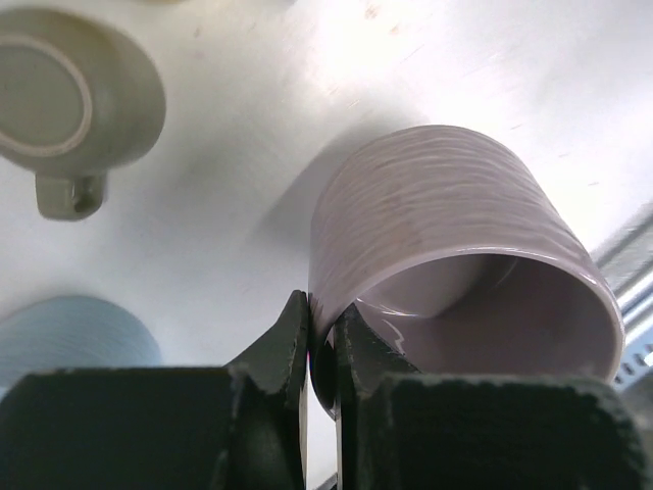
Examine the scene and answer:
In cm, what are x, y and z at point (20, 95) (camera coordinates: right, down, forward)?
(-10.8, -5.4, 13.9)

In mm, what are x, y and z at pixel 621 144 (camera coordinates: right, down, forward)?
(173, -61, 232)

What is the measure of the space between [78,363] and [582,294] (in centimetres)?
19.8

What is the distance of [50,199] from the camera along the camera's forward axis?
0.162 meters

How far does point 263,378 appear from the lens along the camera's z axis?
7.0 centimetres

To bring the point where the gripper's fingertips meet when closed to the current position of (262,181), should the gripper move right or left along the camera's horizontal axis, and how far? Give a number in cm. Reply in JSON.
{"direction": "left", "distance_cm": 3.4}

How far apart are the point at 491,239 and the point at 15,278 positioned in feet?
0.785

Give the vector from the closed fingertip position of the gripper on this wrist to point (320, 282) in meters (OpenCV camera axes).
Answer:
(-0.002, -0.008, -0.027)

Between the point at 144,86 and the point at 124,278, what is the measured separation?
0.106m

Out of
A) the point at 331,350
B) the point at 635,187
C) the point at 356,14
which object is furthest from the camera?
the point at 635,187

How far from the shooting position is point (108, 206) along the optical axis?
20.7cm

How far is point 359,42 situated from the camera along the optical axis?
0.194 m

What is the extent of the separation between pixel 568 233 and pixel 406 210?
0.048 meters

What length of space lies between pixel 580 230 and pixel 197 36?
0.245m

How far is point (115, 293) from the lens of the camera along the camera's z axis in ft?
0.736

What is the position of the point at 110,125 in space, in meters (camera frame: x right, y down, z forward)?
(-0.083, -0.047, 0.151)

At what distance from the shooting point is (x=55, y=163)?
5.92 inches

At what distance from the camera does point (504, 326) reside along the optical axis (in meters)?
0.162

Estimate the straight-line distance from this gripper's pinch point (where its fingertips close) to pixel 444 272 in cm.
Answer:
5.8

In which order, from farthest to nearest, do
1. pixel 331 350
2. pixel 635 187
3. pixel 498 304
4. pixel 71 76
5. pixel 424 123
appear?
pixel 635 187, pixel 424 123, pixel 498 304, pixel 71 76, pixel 331 350

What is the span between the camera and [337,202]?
0.482 feet

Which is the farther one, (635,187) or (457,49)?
(635,187)

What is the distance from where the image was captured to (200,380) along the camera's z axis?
0.039 meters

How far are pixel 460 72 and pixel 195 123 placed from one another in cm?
13.8

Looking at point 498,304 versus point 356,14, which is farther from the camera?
point 356,14

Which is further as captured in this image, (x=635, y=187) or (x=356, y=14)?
(x=635, y=187)

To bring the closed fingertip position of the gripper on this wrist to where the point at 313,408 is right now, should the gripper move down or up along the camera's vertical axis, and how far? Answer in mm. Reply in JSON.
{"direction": "down", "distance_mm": 92}
